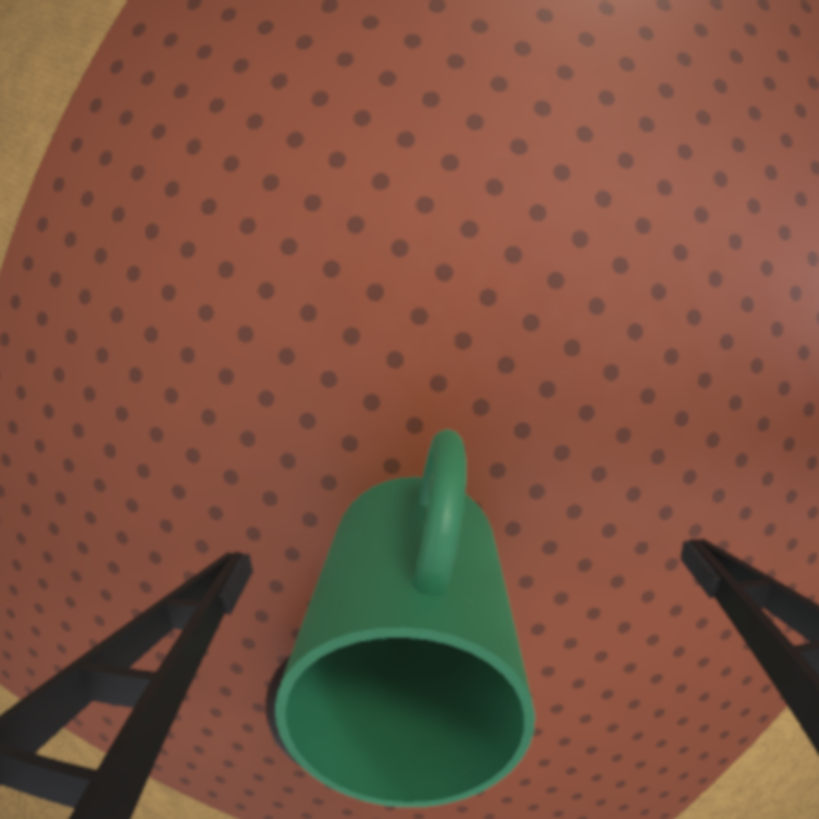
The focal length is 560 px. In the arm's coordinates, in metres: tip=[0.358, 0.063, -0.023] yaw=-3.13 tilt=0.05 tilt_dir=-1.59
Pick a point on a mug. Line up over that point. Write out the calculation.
Mug: pixel (410, 689)
Going straight down, the gripper lands at: (462, 500)
Offset right in the image ~ -0.019 m
Offset up in the image ~ -0.096 m
Image right, in the arm's axes = (cos(yaw), sin(yaw)) = (cos(-3.13), sin(-3.13)) = (-1.000, -0.012)
Image up, in the arm's axes = (-sin(yaw), cos(yaw)) = (0.012, -1.000)
Move = offset right * image right + offset up * image up = -0.019 * (-1.000, -0.012) + (-0.096) * (0.012, -1.000) = (0.018, 0.096) m
Goal = tip + move = (0.358, 0.063) + (0.018, 0.096) = (0.376, 0.159) m
Length of the move = sqrt(0.018**2 + 0.096**2) = 0.098 m
Lined up before the move (within 0.02 m)? 0.098 >= 0.02, so no
